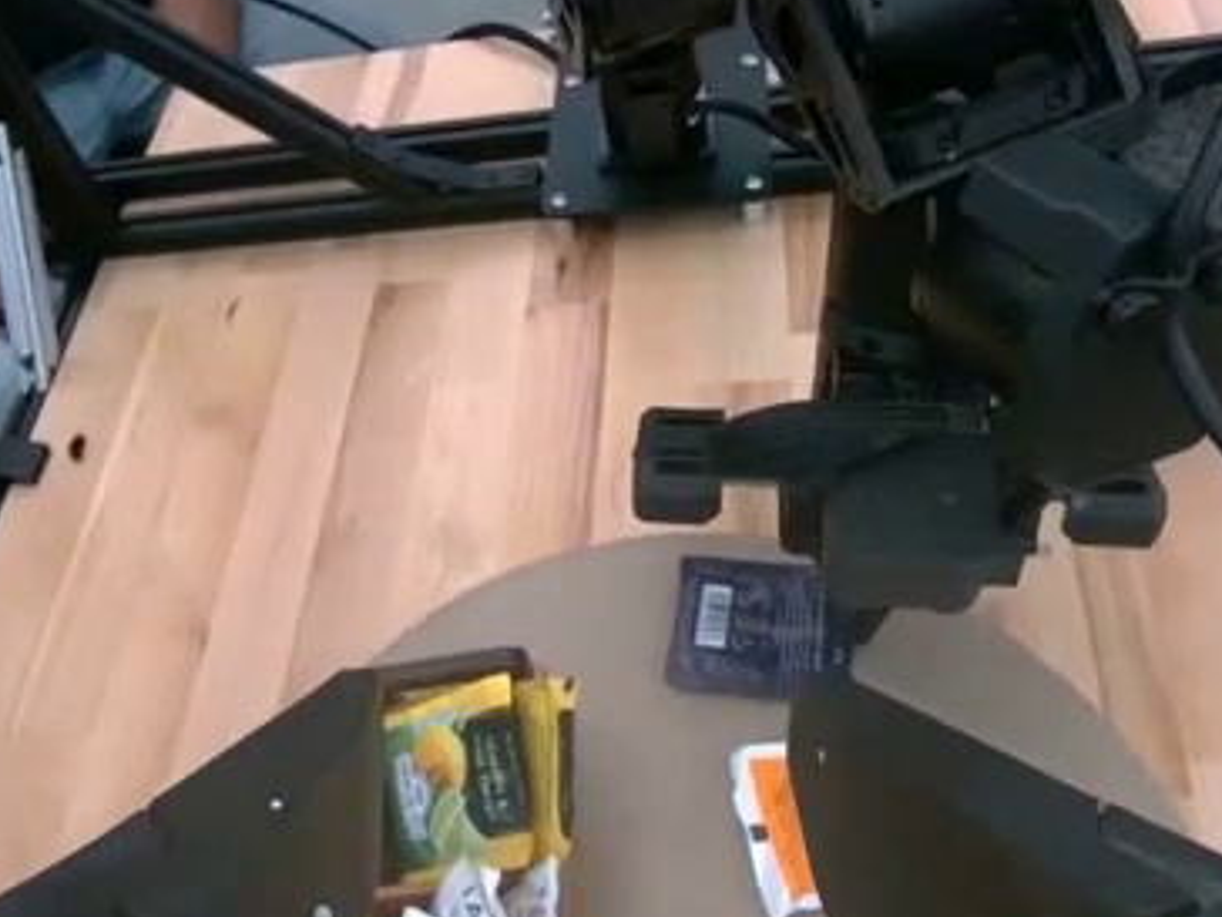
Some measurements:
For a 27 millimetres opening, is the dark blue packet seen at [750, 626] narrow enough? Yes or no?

No.

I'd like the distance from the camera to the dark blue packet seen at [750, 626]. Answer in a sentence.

The dark blue packet seen at [750, 626] has a depth from the camera of 463 millimetres.

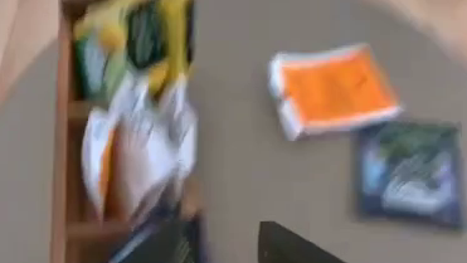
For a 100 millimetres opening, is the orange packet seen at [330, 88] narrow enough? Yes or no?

Yes.

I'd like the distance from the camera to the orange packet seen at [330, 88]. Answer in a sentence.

The orange packet seen at [330, 88] has a depth from the camera of 289 millimetres.

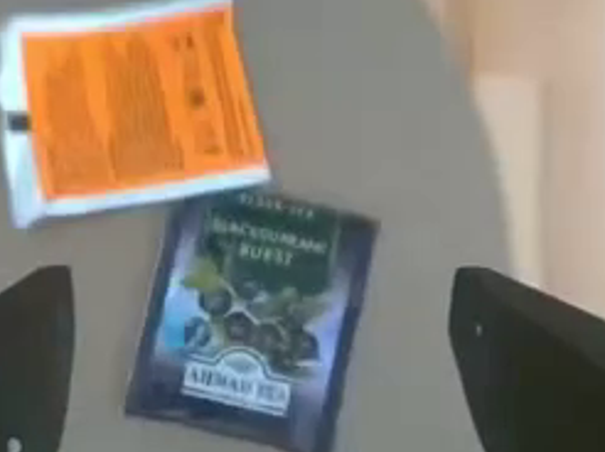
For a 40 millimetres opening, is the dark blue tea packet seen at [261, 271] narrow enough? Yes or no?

No.

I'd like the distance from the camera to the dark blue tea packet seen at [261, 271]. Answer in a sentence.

The dark blue tea packet seen at [261, 271] has a depth from the camera of 248 millimetres.

